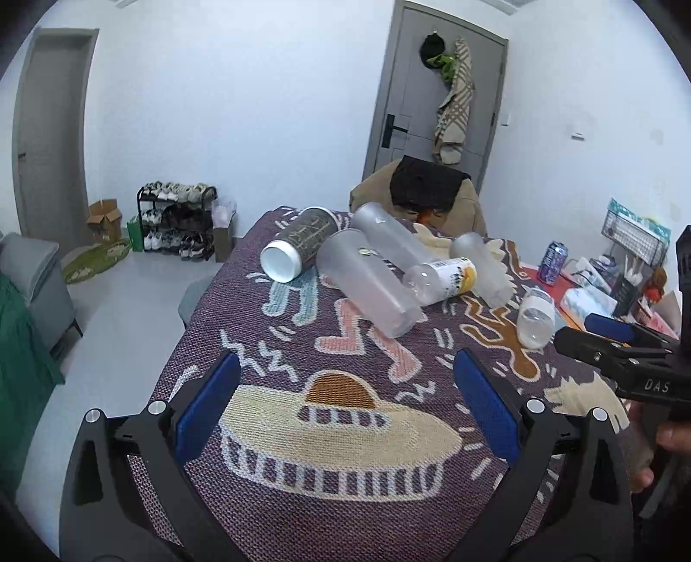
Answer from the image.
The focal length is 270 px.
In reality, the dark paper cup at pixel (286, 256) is 2.5 inches wide.
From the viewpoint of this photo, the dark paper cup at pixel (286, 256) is 14.2 inches away.
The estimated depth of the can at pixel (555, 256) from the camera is 21.1 inches.
